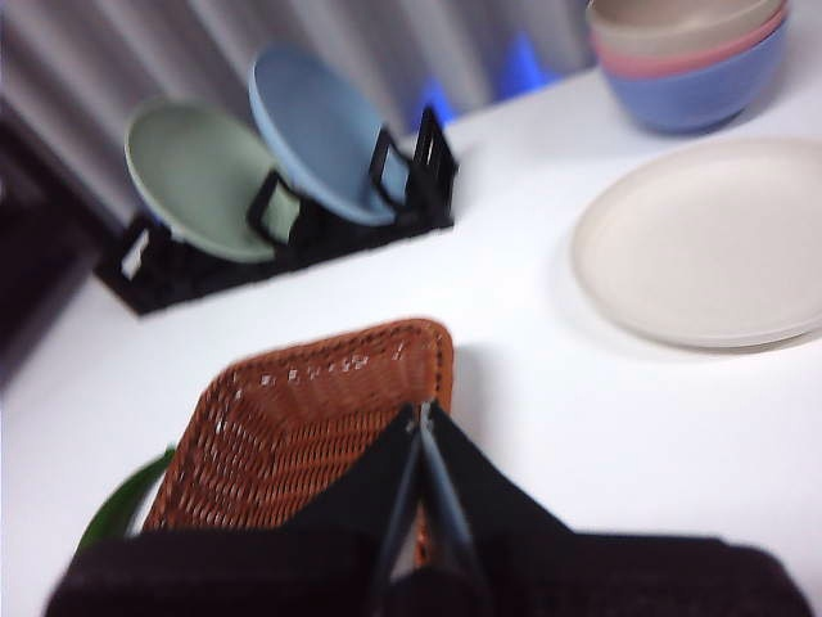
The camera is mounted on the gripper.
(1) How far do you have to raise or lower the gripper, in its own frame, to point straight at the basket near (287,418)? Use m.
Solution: The up/down move of the end effector in its own frame that lines it up with the basket near (287,418) is 0.167 m down.
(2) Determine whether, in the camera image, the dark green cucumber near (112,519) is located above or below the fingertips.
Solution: In the camera image, the dark green cucumber near (112,519) is below the fingertips.
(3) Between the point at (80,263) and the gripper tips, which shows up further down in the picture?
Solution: In the picture, the gripper tips appear further down.
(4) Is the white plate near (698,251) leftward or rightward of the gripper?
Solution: Right.
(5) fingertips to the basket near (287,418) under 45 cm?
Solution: Yep.
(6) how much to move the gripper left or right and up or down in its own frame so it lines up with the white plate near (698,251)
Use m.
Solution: It's 0.193 m to the right and 0.039 m down in the gripper's frame.
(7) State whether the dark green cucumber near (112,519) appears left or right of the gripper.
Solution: The answer is left.
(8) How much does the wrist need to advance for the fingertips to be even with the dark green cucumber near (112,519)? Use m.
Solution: Something like 0.259 m.
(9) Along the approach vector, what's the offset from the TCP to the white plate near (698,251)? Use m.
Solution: About 0.289 m along the axis.
